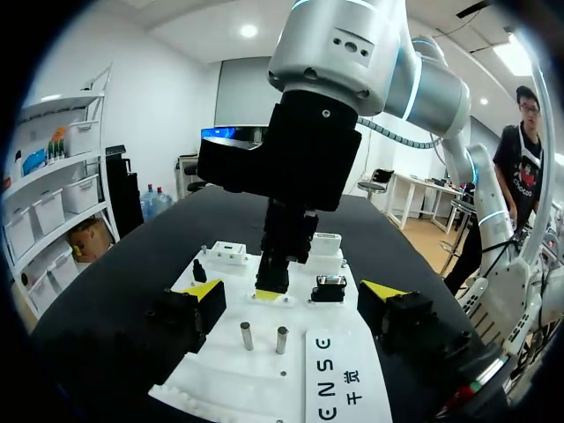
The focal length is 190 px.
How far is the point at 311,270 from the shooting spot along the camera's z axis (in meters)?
0.269

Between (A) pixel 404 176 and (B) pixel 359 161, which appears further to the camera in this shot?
(B) pixel 359 161

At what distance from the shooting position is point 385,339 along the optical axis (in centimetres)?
6.3

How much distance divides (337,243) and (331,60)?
22.7 centimetres

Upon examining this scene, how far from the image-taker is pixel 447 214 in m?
2.813

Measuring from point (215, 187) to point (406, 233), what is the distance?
2473 mm

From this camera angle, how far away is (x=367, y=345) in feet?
0.482

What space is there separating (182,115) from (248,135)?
3.836 feet

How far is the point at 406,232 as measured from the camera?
2.269m

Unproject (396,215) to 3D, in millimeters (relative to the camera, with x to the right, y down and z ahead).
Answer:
(1712, 2, 2675)

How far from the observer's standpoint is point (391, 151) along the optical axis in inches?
91.21

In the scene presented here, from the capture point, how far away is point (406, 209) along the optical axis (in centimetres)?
215.5

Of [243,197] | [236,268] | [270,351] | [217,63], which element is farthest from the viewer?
[217,63]

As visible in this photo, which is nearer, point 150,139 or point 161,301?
point 161,301

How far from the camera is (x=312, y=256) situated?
264 millimetres

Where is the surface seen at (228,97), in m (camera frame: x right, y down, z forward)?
(-1.085, -2.067, 2.649)

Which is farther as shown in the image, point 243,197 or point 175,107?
point 175,107

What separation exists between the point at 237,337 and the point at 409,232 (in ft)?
8.993

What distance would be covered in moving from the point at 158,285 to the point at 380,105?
1.067 feet

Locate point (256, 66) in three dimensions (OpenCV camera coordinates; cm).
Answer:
(-58.0, -255.5, 239.6)

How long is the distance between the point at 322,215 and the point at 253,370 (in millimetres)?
439

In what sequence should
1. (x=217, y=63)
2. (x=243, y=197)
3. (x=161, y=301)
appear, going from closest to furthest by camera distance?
1. (x=161, y=301)
2. (x=243, y=197)
3. (x=217, y=63)

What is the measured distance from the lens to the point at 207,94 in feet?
8.049
